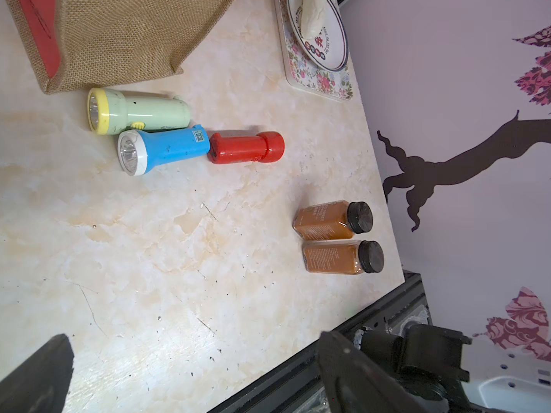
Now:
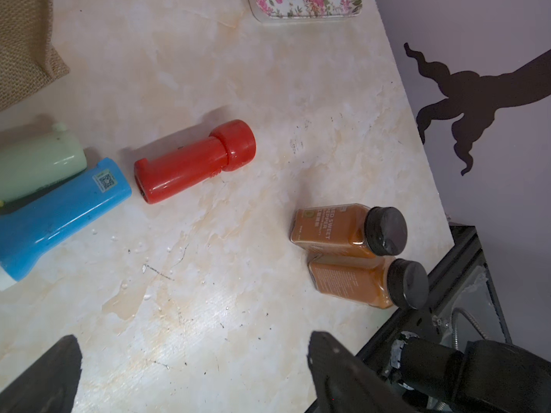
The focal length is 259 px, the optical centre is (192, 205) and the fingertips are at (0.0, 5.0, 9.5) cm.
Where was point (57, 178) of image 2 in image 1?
[173, 126]
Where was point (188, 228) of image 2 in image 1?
[231, 192]
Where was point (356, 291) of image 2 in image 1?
[336, 263]
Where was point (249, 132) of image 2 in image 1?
[281, 141]
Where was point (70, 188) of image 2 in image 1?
[181, 132]
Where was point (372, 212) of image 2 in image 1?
[351, 205]
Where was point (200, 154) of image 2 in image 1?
[250, 143]
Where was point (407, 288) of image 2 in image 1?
[370, 256]
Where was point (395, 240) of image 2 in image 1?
[364, 223]
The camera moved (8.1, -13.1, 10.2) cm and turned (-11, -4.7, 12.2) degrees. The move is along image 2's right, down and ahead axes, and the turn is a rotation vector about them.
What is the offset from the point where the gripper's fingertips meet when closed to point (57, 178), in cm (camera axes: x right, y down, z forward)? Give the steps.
In image 1: (173, 126)
Lens distortion: small
With the camera's turn undone = (173, 126) rotated by (11, 4.7, -12.2) degrees = (170, 73)
Disparity in x = 170 − 57 = 113 px
Pixels from centre = 170 − 192 = -22 px
Depth = (focal length × move right − pixels from centre × move ahead) / disparity = (259 × 8.1 − (-22) × 10.2) / 113 = (2097.9 − (-224.4)) / 113 = 2322.3 / 113 = 20.6 cm
Right of the camera = (x − centre x) × depth / focal length = (57 − 192) × 20.6 / 259 = -10.7 cm
Down from the camera = (y − centre y) × depth / focal length = (178 − 205) × 20.6 / 259 = -2.1 cm
From the fingertips = (right, down, depth) − fingertips = (-10.7, -2.1, 20.6) − (0.0, 5.0, 9.5) = (-10.7, -7.1, 11.1) cm
Between the fingers? no
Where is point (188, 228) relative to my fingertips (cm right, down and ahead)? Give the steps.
In image 1: (231, 192)
Lens distortion: small
With the camera's turn undone = (231, 192) rotated by (11, 4.7, -12.2) degrees = (245, 130)
Disparity in y = 130 − 228 = -98 px
Pixels from centre = 130 − 205 = -75 px
Depth = (focal length × move down − pixels from centre × move ahead) / disparity = (259 × (-13.1) − (-75) × 10.2) / (-98) = (-3392.9 − (-765)) / (-98) = -2627.9 / (-98) = 26.8 cm
Right of the camera = (x − centre x) × depth / focal length = (188 − 192) × 26.8 / 259 = -0.4 cm
Down from the camera = (y − centre y) × depth / focal length = (228 − 205) × 26.8 / 259 = 2.4 cm
From the fingertips = (right, down, depth) − fingertips = (-0.4, 2.4, 26.8) − (0.0, 5.0, 9.5) = (-0.4, -2.6, 17.3) cm
Between the fingers? no
